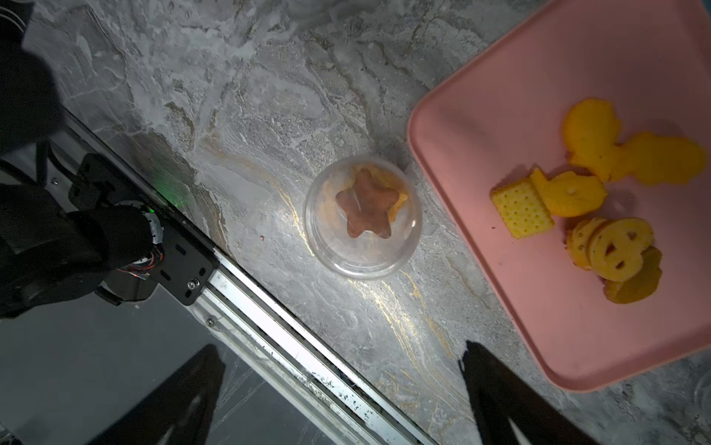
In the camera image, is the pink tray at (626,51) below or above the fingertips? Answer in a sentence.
The pink tray at (626,51) appears above the fingertips in the camera image.

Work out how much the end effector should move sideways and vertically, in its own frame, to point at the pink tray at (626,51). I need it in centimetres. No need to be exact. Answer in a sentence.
The in-plane displacement from the gripper axis to the pink tray at (626,51) amounts to 22 cm right and 11 cm up.

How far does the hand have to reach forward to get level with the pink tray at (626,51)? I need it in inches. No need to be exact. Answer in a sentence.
Depth-wise, along the approach, the pink tray at (626,51) lies in front of the fingers by 7 in.

